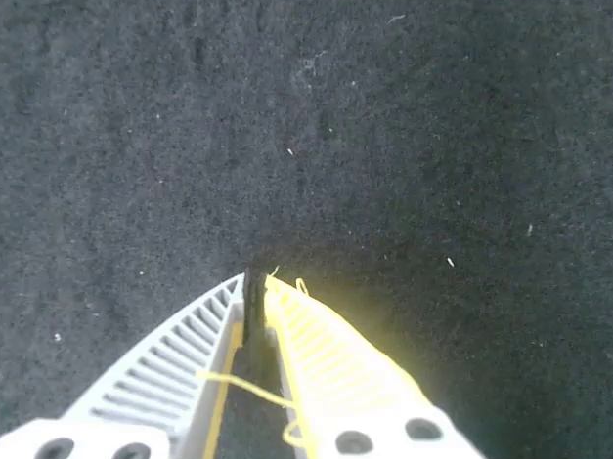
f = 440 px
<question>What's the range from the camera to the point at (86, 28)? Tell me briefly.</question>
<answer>The point at (86, 28) has a depth from the camera of 0.142 meters.</answer>
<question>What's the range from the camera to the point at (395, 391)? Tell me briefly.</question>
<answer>The point at (395, 391) has a depth from the camera of 0.085 meters.</answer>
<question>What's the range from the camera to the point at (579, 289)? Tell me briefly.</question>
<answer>The point at (579, 289) has a depth from the camera of 0.141 meters.</answer>
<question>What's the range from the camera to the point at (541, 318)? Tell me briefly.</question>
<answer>The point at (541, 318) has a depth from the camera of 0.139 meters.</answer>
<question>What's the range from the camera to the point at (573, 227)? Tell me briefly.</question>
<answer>The point at (573, 227) has a depth from the camera of 0.142 meters.</answer>
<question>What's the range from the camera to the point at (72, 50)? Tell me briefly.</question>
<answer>The point at (72, 50) has a depth from the camera of 0.141 meters.</answer>
